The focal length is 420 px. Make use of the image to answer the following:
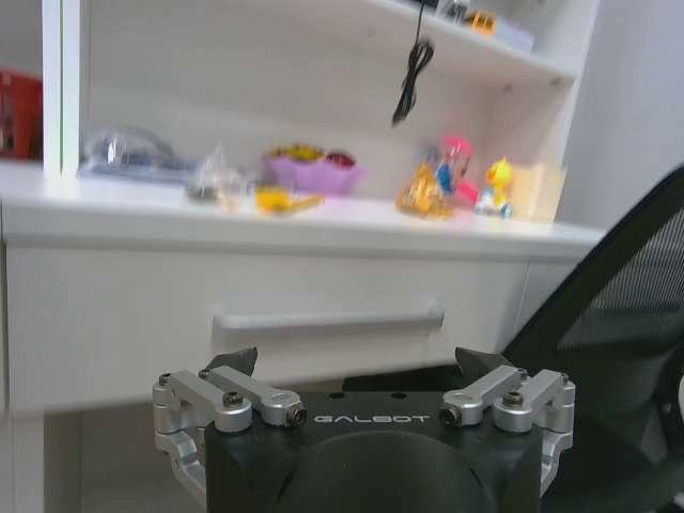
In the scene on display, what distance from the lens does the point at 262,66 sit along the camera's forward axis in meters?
0.797

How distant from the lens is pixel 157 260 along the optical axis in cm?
31.9

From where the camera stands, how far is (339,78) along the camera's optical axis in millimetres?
871

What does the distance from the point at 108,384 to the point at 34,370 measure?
5.0 centimetres

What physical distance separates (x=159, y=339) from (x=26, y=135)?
0.459 meters

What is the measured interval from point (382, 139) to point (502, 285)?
543mm

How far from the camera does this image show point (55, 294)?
29.1 cm

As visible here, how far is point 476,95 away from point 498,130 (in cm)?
10.7

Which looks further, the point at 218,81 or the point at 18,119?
the point at 218,81

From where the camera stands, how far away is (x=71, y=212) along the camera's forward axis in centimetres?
28.2

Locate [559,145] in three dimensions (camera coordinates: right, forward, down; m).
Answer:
(0.499, 0.931, -0.255)

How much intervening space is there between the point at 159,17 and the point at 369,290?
0.619 meters

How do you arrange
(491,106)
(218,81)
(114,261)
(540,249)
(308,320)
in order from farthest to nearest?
1. (491,106)
2. (218,81)
3. (540,249)
4. (308,320)
5. (114,261)

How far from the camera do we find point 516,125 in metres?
1.023

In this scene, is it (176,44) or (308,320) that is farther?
(176,44)

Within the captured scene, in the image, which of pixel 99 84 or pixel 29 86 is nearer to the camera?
pixel 29 86

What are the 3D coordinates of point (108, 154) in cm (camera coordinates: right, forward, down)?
(-30.7, 55.7, -14.1)

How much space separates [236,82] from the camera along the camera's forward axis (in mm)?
782

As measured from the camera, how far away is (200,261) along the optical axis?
335mm

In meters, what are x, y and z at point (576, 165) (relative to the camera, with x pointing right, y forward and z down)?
(0.644, 1.114, -0.254)

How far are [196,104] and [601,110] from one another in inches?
39.18

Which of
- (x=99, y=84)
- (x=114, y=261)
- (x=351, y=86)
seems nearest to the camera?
(x=114, y=261)

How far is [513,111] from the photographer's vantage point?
3.374 feet
